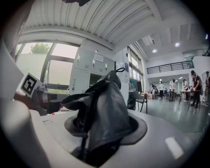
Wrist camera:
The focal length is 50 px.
closest between point [145, 59] and the umbrella at [103, 108] = umbrella at [103, 108]
camera range to point [99, 69] (m) = 1.0
closer to camera (point [147, 110] vs point [146, 48]) = point [147, 110]
farther of point [140, 57] and point [125, 40] = point [140, 57]
point [133, 54] range from camera (m) = 3.8
